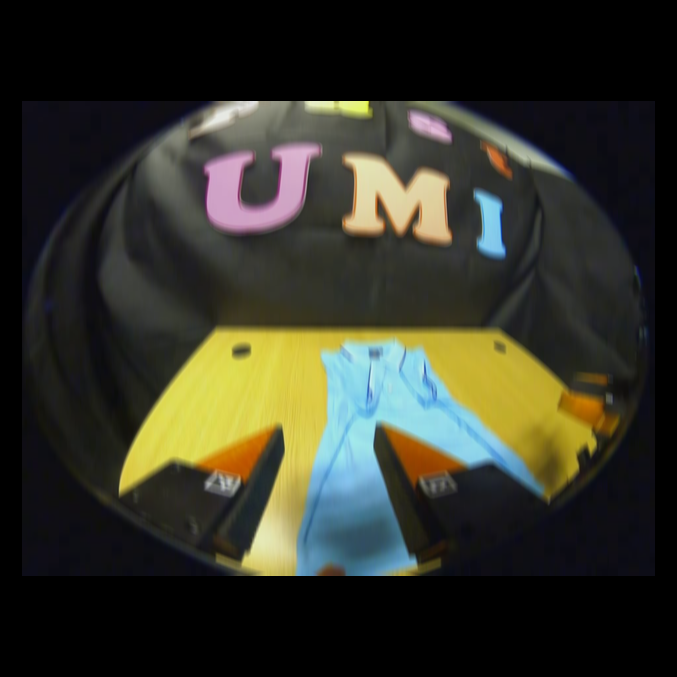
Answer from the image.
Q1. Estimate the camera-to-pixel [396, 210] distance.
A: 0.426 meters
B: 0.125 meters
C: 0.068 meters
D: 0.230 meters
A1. A

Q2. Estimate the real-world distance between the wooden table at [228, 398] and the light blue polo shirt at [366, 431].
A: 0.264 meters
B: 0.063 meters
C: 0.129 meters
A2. A

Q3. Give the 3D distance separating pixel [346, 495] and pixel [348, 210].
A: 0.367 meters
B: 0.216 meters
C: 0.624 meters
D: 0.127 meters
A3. C

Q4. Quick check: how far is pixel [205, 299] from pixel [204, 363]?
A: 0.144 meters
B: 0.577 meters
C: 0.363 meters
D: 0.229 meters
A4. D

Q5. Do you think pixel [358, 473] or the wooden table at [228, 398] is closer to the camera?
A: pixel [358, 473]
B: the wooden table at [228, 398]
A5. A

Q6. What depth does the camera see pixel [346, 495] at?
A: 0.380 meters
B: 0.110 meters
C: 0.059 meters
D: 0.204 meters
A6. D

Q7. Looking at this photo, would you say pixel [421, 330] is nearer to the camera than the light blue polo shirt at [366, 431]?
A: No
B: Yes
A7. A

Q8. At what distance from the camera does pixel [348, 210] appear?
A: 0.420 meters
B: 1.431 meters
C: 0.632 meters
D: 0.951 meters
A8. A

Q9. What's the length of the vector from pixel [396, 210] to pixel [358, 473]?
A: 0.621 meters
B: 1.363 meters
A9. A

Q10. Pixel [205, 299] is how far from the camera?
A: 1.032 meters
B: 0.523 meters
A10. B

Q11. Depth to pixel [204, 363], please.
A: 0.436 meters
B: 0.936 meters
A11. A

